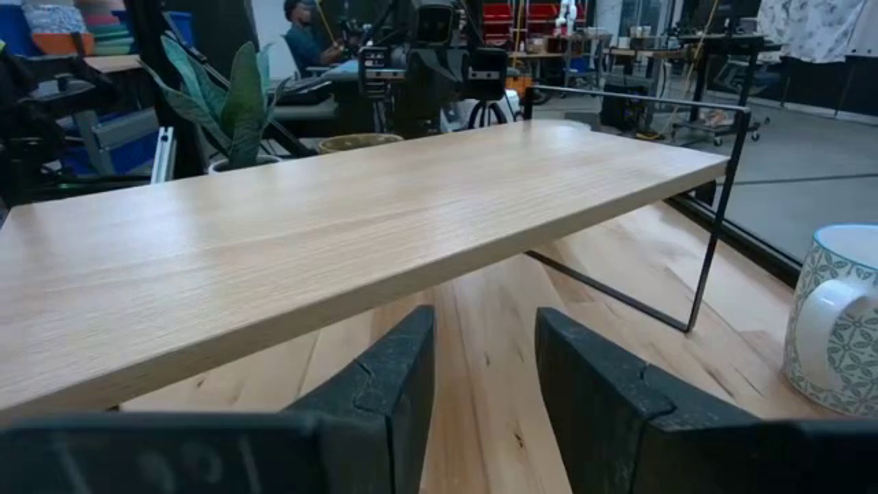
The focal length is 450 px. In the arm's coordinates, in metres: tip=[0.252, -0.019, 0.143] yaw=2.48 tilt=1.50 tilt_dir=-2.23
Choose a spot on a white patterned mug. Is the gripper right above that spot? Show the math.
White patterned mug: at (830, 349)
Where the gripper would land: (482, 417)
Error right in the picture ≈ 0.238 m
Error up in the picture ≈ 0.144 m
Picture right, in the arm's axes = (cos(yaw), sin(yaw)) = (cos(2.48), sin(2.48)) = (-0.789, 0.614)
Picture up, in the arm's axes = (-sin(yaw), cos(yaw)) = (-0.614, -0.789)
Move = error right · picture right + error up · picture up = 0.238 · (-0.789, 0.614) + 0.144 · (-0.614, -0.789) = (-0.276, 0.033) m
Target = tip + move = (0.252, -0.019) + (-0.276, 0.033) = (-0.024, 0.014) m
Distance to move = √((-0.276)² + 0.033²) = 0.278 m
Lined up (within 0.02 m)? 0.278 ≥ 0.02, so no
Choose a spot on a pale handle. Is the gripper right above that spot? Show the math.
Pale handle: at (837, 295)
Where the gripper would land: (482, 417)
Error right in the picture ≈ 0.237 m
Error up in the picture ≈ 0.153 m
Picture right, in the arm's axes = (cos(yaw), sin(yaw)) = (cos(2.48), sin(2.48)) = (-0.789, 0.614)
Picture up, in the arm's axes = (-sin(yaw), cos(yaw)) = (-0.614, -0.789)
Move = error right · picture right + error up · picture up = 0.237 · (-0.789, 0.614) + 0.153 · (-0.614, -0.789) = (-0.281, 0.025) m
Target = tip + move = (0.252, -0.019) + (-0.281, 0.025) = (-0.029, 0.006) m
Distance to move = √((-0.281)² + 0.025²) = 0.282 m
Lined up (within 0.02 m)? 0.282 ≥ 0.02, so no
